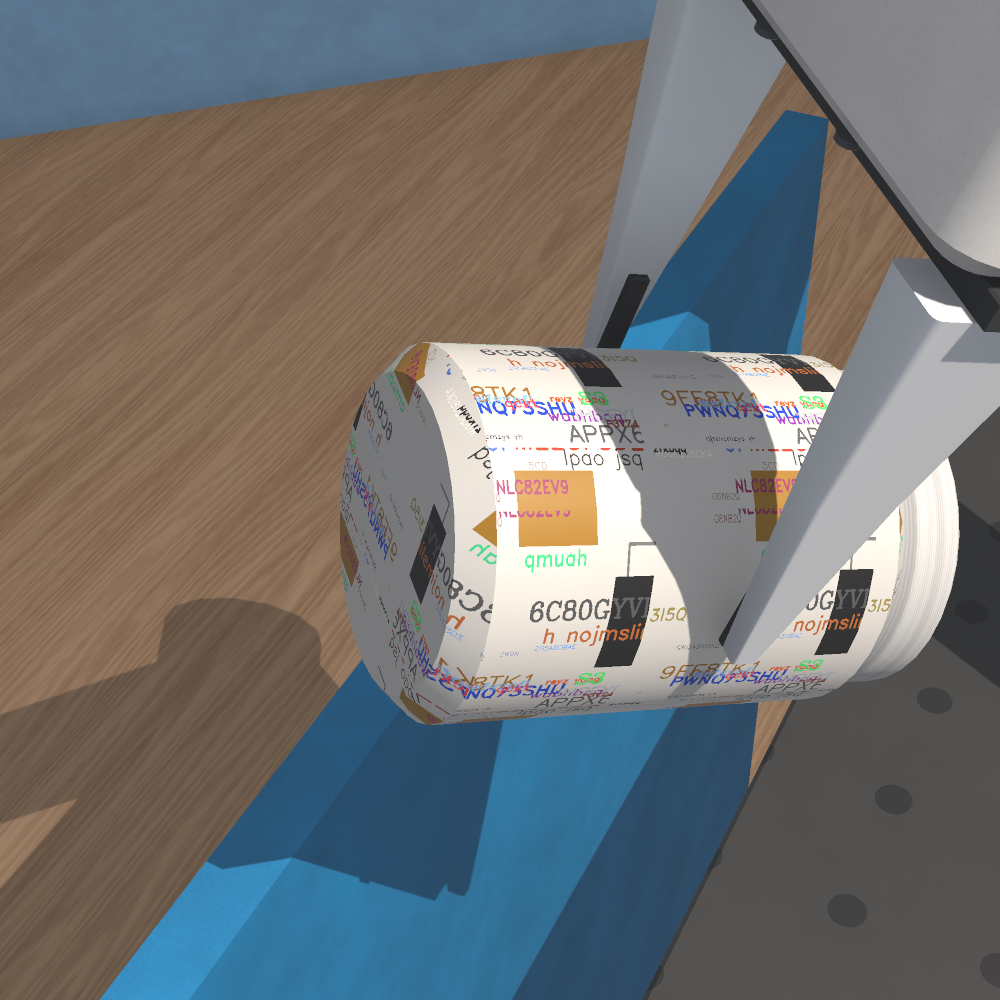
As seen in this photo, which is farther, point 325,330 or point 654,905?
point 325,330

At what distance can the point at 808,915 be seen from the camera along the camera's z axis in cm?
55.8

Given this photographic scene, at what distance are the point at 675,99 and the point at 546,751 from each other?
1.101ft

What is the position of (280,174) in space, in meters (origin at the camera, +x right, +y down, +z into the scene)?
(-0.328, -0.486, 2.446)

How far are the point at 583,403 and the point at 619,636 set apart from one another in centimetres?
4.7

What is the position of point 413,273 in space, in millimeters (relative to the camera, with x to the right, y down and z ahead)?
(-118, -310, 2242)

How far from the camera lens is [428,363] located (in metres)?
0.329

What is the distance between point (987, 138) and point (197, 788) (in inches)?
56.70

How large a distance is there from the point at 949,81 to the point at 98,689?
5.069 feet

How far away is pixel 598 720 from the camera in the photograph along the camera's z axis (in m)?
0.671

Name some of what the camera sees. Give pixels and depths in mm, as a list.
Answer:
- jar (607, 533): 315 mm

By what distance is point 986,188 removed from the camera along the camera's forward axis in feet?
0.784

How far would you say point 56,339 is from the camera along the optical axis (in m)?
2.148

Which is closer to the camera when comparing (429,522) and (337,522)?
(429,522)

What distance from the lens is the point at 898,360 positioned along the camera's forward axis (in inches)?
10.25

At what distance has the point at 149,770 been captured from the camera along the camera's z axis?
5.276ft

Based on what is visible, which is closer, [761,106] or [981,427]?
[981,427]

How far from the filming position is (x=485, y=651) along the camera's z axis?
0.312 meters
